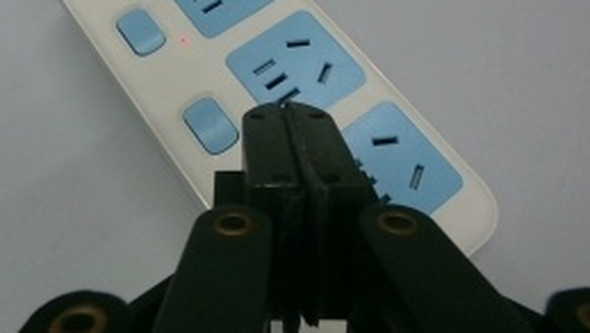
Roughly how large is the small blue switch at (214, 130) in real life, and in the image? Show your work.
True span ≈ 1.8 cm
Edges: (194, 102), (226, 147)
Span in pixels = sqrt((226 - 194)^2 + (147 - 102)^2) = 55 px
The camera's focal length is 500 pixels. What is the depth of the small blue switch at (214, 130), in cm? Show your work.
Depth = focal length * true span / span in pixels = 500 * 1.8 / 55 = 16.4 cm
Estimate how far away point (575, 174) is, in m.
0.18
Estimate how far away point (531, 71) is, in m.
0.20
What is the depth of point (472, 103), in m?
0.19
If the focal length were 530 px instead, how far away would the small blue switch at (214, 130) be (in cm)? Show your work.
Depth = focal length * true span / span in pixels = 530 * 1.8 / 55 = 17.3 cm
